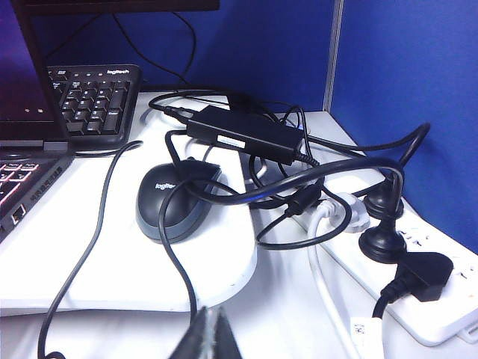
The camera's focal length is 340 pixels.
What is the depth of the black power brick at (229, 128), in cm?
38.8
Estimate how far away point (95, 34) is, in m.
0.564
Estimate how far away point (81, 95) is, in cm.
43.2
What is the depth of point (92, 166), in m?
0.357
